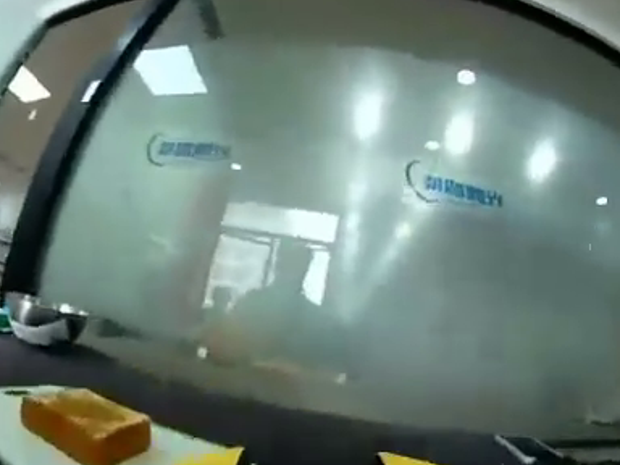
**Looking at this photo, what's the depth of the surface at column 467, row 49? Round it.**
0.90 m

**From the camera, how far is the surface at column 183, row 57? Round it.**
0.94 m

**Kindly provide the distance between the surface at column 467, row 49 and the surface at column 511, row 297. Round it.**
0.78 m

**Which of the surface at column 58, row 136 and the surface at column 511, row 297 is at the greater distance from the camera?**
The surface at column 58, row 136

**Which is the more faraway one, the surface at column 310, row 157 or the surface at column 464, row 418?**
The surface at column 310, row 157

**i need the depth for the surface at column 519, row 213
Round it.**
0.72 m

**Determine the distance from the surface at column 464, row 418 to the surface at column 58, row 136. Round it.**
1.35 m

